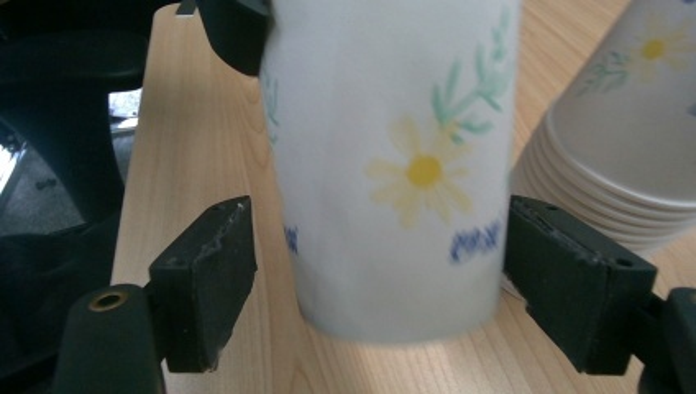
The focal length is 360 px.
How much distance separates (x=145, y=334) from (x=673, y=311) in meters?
0.086

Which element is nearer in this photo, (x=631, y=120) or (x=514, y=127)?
(x=631, y=120)

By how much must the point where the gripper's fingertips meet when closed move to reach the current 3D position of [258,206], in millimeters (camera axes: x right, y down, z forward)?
(-70, 0, 133)

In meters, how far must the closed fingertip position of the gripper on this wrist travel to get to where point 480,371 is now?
0.123

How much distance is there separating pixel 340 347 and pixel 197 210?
5.20 inches

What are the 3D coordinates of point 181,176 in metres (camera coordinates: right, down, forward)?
(-0.122, -0.015, 0.262)

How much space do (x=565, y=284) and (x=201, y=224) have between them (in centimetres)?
8.1

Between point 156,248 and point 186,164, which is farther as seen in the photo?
point 186,164

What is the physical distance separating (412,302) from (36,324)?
0.284m

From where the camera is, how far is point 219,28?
7.8 centimetres

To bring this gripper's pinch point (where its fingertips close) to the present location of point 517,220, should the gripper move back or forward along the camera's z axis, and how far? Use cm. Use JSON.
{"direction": "back", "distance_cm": 2.8}

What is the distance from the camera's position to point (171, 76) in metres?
0.340

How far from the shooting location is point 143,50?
365 millimetres

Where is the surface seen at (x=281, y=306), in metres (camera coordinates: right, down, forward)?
(-0.037, 0.062, 0.202)

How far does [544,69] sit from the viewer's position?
35.0 cm

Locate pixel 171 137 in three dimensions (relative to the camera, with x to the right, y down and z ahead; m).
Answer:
(-0.142, -0.048, 0.288)

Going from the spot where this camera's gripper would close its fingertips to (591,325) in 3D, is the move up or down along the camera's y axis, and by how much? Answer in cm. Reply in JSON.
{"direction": "down", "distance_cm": 1.8}

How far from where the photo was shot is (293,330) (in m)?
0.193

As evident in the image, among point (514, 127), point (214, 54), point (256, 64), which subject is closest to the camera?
point (256, 64)

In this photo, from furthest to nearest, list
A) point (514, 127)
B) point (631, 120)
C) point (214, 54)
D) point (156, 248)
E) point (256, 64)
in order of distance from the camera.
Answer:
point (214, 54)
point (514, 127)
point (156, 248)
point (631, 120)
point (256, 64)

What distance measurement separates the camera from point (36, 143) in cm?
38.1

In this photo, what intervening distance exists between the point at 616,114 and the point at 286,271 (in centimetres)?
17.5

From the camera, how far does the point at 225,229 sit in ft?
0.270

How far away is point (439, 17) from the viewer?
0.240 feet

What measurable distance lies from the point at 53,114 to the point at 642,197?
1.513 feet

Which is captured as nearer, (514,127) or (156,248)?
(156,248)

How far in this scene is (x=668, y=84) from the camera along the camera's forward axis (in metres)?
0.104
